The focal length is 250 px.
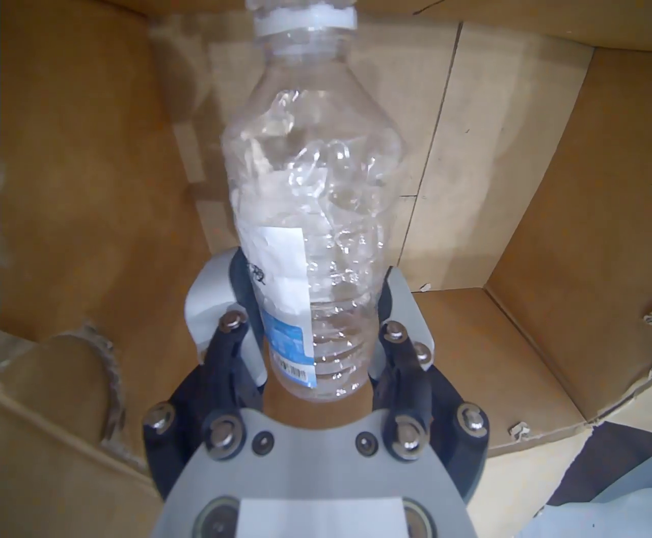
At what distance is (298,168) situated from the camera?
0.068 meters

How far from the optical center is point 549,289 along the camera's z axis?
0.661ft

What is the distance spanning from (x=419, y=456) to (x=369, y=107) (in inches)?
3.73

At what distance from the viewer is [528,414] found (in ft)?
0.565

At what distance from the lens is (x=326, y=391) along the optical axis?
12.1 centimetres

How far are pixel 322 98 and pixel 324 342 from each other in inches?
3.42

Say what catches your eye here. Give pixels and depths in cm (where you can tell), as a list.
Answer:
- clear plastic bottle (310, 204)
- white cap (304, 20): 6.1 cm

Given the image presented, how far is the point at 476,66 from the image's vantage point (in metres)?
0.149

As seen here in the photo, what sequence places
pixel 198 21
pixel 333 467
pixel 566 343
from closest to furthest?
pixel 333 467, pixel 198 21, pixel 566 343

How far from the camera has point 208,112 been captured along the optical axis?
15.3cm

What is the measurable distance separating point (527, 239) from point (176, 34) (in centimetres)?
31.2

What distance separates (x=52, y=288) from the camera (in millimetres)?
73

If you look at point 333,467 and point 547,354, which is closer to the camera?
point 333,467

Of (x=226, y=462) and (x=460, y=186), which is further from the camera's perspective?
(x=460, y=186)

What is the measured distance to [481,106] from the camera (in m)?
0.164

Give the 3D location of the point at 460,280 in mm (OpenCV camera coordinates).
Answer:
(160, 11, 269)

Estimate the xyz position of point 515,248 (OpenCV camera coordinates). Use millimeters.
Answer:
(197, -23, 235)

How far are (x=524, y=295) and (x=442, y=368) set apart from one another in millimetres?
115
